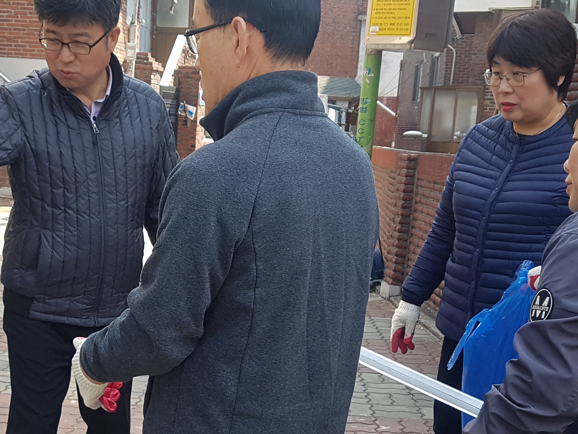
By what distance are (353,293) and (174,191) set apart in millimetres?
442

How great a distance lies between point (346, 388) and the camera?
206 centimetres

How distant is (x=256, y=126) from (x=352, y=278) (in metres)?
0.36

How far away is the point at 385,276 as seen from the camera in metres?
11.0

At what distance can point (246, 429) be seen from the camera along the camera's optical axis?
1.87 metres

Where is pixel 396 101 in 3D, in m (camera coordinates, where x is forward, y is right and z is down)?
(28.33, 3.02, -3.23)

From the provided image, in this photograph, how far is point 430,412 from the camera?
6.69 m

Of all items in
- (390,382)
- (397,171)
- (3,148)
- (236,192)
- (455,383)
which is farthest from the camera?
(397,171)

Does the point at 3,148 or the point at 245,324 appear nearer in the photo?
the point at 245,324

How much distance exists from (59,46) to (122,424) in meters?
1.35

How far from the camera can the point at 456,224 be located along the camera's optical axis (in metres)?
3.67

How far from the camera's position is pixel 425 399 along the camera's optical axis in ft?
23.0

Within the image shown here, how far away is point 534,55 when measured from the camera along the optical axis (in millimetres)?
3330

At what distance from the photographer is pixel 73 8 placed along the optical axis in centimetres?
303

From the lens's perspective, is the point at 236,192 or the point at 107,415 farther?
the point at 107,415

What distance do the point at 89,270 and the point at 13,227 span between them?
1.03 feet

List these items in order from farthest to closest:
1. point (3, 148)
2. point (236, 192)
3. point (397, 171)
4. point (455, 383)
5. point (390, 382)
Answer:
point (397, 171), point (390, 382), point (455, 383), point (3, 148), point (236, 192)

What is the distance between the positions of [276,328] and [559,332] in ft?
1.81

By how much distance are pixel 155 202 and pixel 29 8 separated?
15323mm

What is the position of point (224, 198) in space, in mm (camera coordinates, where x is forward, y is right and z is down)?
(1784, -120, -32)

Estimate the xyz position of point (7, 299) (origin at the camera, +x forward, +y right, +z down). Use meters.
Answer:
(3.16, -0.94, 0.27)

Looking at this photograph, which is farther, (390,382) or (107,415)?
(390,382)

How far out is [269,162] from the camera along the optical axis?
1.83 metres
